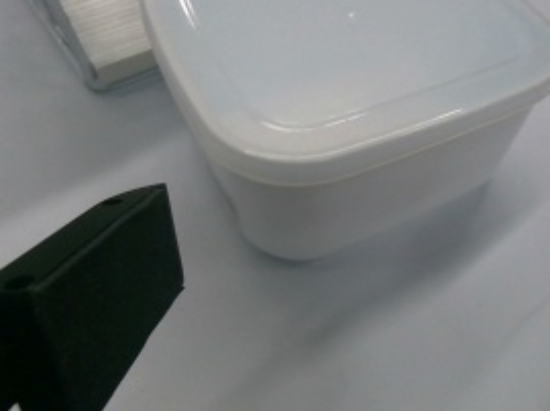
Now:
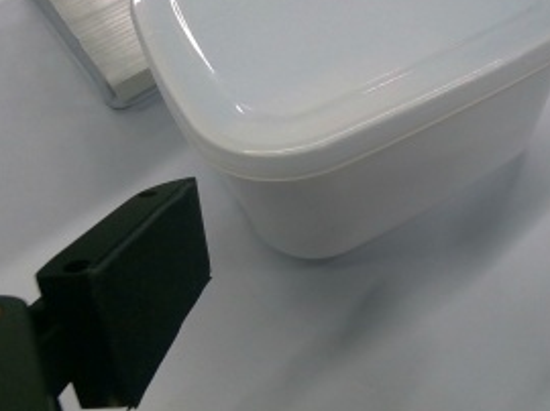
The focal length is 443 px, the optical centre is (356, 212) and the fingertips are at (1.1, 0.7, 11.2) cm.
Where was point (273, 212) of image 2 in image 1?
[266, 213]
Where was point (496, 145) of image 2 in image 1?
[466, 173]
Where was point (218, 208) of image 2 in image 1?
[199, 202]
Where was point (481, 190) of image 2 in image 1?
[449, 211]
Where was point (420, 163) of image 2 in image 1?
[402, 182]
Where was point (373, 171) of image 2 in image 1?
[363, 185]
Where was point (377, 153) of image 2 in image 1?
[369, 170]
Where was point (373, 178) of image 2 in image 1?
[361, 191]
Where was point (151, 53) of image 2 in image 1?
[163, 49]
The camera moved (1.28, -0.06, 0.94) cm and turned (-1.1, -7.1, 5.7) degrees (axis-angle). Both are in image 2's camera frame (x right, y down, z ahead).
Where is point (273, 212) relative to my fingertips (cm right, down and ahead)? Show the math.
Same point in image 1: (266, 213)
Lens distortion: small
With the camera's turn undone = (266, 213) rotated by (1.1, 7.1, -5.7) degrees = (322, 211)
Parallax in x = 322 - 273 = 49 px
Pixels from centre = 322 - 356 = -34 px
Depth = (focal length * move right - pixels from centre * move ahead) / parallax = (443 * 1.28 - (-34) * 0.94) / 49 = (567.04 - (-31.96)) / 49 = 599 / 49 = 12.2 cm
Right of the camera = (x - centre x) * depth / focal length = (273 - 356) * 12.2 / 443 = -2.3 cm
Down from the camera = (y - centre y) * depth / focal length = (212 - 212) * 12.2 / 443 = 0.0 cm
Offset = (right, down, depth) - fingertips = (-2.3, 0.0, 12.2) - (1.1, 0.7, 11.2) = (-3.4, -0.7, 1.0) cm
Would closing now pinch that exact spot? maybe
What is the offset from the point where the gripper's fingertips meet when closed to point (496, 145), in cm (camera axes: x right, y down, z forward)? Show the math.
Same point in image 1: (466, 173)
Lens distortion: small
With the camera's turn undone = (466, 173) rotated by (1.1, 7.1, -5.7) degrees = (522, 149)
Parallax in x = 522 - 496 = 26 px
Pixels from centre = 522 - 356 = 166 px
Depth = (focal length * move right - pixels from centre * move ahead) / parallax = (443 * 1.28 - 166 * 0.94) / 26 = (567.04 - 156.04) / 26 = 411 / 26 = 15.8 cm
Right of the camera = (x - centre x) * depth / focal length = (496 - 356) * 15.8 / 443 = 5.0 cm
Down from the camera = (y - centre y) * depth / focal length = (145 - 212) * 15.8 / 443 = -2.4 cm
Offset = (right, down, depth) - fingertips = (5.0, -2.4, 15.8) - (1.1, 0.7, 11.2) = (3.9, -3.1, 4.6) cm
Would closing now pinch that exact spot? no
